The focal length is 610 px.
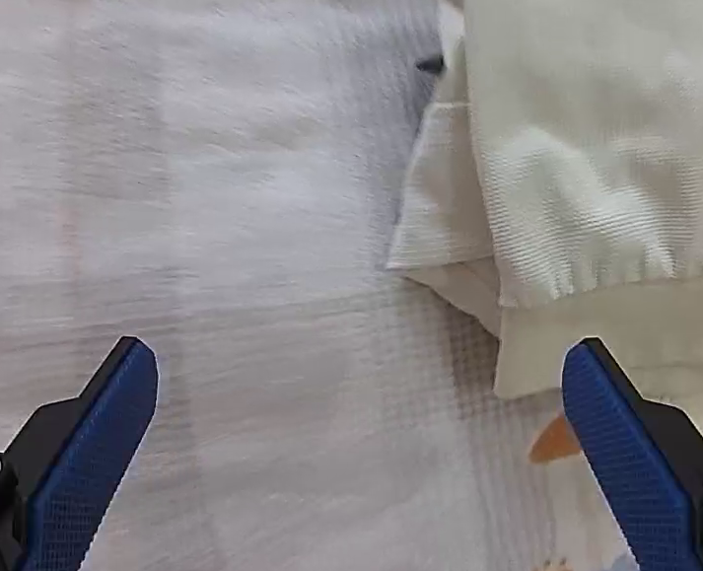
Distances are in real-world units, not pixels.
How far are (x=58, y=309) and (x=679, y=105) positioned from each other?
412mm

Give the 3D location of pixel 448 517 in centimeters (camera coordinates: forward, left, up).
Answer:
(39.4, -6.5, -16.3)

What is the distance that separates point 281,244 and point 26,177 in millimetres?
185

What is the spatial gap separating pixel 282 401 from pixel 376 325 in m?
0.077

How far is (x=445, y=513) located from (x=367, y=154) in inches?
9.98

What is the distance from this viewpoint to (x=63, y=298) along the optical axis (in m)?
0.363

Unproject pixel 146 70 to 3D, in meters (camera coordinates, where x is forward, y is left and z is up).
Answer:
(0.388, 0.146, 0.148)

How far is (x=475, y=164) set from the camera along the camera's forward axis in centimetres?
33.7

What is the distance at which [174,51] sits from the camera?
0.393 m

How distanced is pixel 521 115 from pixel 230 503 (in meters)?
0.294

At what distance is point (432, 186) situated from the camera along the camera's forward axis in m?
0.351

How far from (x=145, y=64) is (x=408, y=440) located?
0.316 meters

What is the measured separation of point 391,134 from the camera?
1.332ft

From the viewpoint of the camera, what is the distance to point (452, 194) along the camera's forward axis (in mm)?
347

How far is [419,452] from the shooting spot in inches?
15.49

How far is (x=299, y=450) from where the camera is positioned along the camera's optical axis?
0.374 metres

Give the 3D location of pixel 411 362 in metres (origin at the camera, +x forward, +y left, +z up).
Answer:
(0.395, -0.039, -0.051)

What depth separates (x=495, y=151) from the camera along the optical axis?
31.9 centimetres
